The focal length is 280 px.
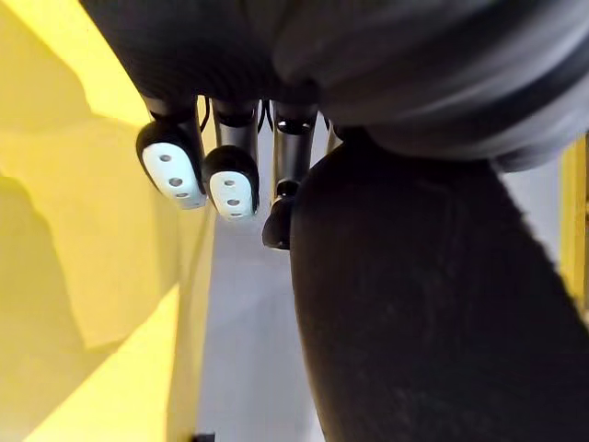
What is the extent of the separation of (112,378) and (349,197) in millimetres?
205

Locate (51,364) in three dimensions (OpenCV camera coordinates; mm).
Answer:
(-125, 66, 139)

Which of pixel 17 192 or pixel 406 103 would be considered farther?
pixel 17 192

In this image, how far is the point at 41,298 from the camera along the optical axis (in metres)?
0.135

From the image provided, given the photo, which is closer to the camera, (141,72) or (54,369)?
(141,72)

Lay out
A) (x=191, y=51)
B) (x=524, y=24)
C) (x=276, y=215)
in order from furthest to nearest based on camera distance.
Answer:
1. (x=276, y=215)
2. (x=191, y=51)
3. (x=524, y=24)

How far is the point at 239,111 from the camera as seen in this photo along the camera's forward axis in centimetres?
9.9

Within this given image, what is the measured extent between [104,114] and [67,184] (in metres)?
0.045

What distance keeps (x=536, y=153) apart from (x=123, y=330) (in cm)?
23.4

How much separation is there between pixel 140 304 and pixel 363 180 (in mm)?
205

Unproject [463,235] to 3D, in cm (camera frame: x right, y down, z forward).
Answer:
(3.2, 0.1, 5.5)

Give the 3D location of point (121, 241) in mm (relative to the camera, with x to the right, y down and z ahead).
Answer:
(-117, 7, 182)

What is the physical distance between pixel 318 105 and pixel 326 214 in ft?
0.090

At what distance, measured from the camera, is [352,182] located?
2.77 inches

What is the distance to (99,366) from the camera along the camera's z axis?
17.2 cm

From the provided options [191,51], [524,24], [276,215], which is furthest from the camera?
[276,215]

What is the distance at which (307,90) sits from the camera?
0.068 metres

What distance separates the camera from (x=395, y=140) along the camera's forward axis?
0.061 m

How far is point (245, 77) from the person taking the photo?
0.069m

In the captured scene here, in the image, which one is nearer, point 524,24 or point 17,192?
point 524,24

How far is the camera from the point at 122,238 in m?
0.183

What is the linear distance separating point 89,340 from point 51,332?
2.7cm

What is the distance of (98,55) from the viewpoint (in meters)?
0.145
